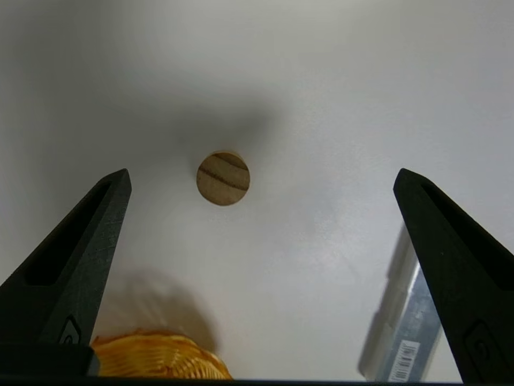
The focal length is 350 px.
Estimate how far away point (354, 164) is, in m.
0.228
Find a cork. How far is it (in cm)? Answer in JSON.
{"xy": [223, 178], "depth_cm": 20.7}
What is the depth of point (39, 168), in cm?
22.7
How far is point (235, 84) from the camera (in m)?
0.221
